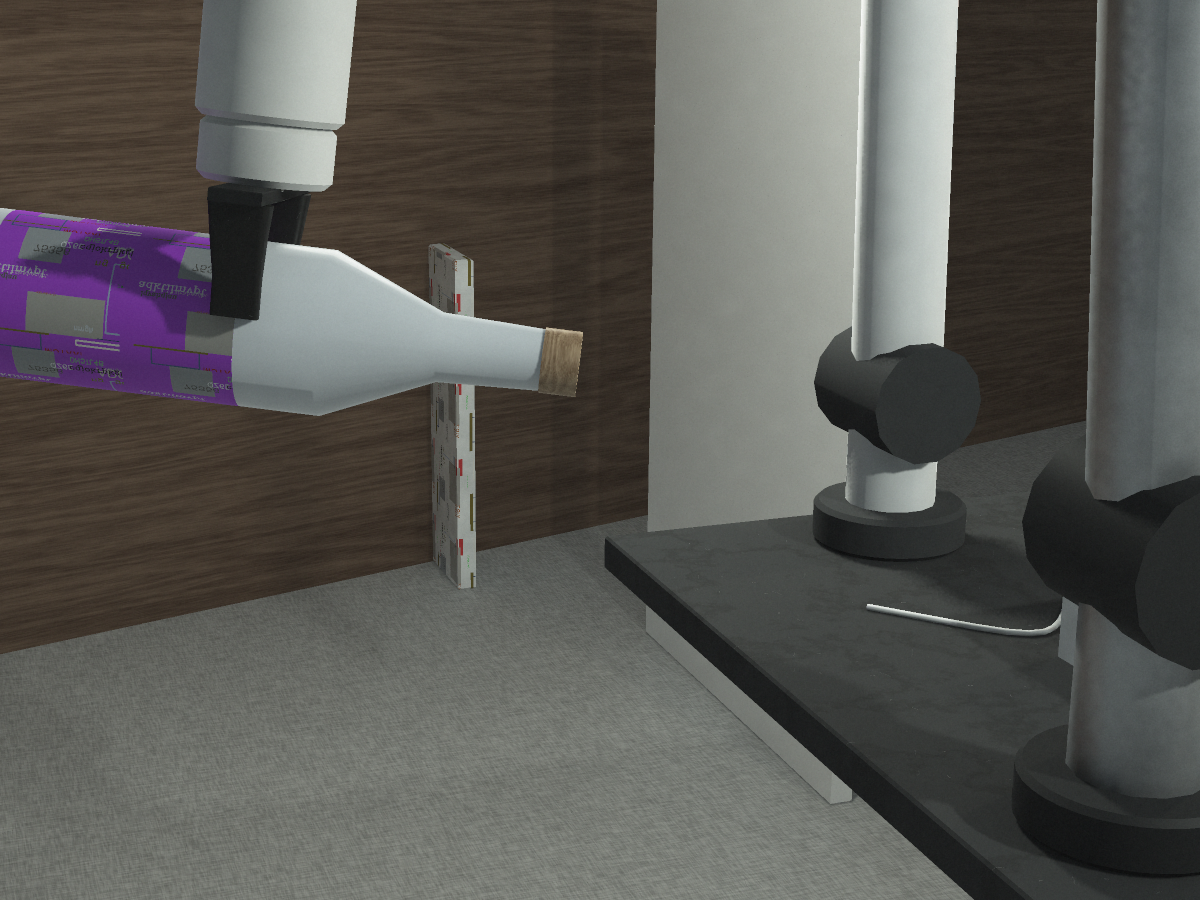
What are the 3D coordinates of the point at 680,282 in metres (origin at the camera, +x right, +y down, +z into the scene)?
(0.152, -0.316, 3.548)

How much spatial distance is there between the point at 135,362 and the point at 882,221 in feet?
2.631

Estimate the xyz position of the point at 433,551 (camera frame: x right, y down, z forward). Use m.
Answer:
(-0.380, 0.232, 4.295)

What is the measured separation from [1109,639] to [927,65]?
1.902 ft

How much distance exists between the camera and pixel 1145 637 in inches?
39.07

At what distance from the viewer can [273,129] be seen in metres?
0.812

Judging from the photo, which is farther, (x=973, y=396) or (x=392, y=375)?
(x=973, y=396)

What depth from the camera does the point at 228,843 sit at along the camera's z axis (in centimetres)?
297.9

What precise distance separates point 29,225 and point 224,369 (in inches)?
4.27

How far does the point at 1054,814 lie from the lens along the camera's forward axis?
104.8 cm

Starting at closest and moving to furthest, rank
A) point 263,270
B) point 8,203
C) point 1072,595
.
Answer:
point 263,270 → point 1072,595 → point 8,203

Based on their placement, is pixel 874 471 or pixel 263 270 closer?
pixel 263 270

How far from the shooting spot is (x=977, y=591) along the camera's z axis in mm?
1470

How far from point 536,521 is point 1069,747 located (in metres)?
3.402

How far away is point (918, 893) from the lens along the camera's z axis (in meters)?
2.847

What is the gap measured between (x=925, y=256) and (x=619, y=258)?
9.698 feet

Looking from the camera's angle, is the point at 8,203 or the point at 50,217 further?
the point at 8,203

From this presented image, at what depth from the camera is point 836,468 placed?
3.001m

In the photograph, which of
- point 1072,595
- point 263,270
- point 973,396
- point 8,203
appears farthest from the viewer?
point 8,203

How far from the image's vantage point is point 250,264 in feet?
2.630

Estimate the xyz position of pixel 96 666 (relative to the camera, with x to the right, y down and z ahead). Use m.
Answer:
(-0.985, 0.423, 3.679)

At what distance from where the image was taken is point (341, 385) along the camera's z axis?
834mm

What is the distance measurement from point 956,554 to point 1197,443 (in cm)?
57.5
